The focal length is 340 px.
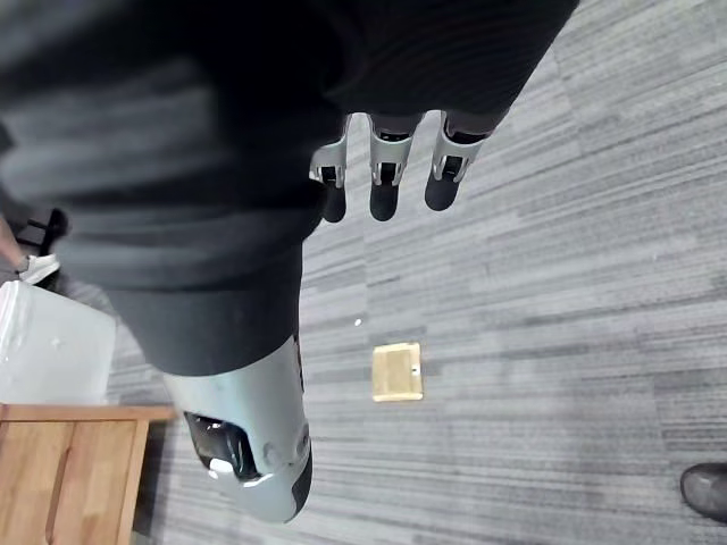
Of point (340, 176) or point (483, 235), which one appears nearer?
point (340, 176)

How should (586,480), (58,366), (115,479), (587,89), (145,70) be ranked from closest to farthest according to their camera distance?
(145,70), (586,480), (587,89), (115,479), (58,366)

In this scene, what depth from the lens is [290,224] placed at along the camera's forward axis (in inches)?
2.01

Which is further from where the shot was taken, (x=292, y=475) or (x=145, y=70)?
(x=292, y=475)

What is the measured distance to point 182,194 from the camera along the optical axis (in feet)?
0.136

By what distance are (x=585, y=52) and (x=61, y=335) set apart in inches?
76.89

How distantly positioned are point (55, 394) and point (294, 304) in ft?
5.783

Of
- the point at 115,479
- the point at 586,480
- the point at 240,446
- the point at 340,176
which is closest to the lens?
the point at 240,446

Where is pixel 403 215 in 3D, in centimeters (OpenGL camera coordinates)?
(12.7, 18.0, -86.4)

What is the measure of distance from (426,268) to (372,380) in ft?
0.947

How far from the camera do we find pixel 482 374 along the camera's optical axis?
0.648 m

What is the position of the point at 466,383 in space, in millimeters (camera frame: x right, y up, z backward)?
(218, -189, -660)

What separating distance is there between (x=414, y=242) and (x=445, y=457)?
46.7 centimetres

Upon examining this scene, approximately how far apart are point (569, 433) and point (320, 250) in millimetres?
739

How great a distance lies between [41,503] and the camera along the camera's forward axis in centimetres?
81.6

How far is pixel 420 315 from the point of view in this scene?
0.757m

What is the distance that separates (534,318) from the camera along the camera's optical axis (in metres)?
0.621

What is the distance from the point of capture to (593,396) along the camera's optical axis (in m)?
0.544

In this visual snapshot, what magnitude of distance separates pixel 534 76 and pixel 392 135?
834 mm

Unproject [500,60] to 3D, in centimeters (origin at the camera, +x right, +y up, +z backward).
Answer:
(2.6, 4.0, -6.1)

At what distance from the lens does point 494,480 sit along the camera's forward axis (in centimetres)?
59.1

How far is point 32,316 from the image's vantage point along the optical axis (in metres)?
1.338

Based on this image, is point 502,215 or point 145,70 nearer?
point 145,70
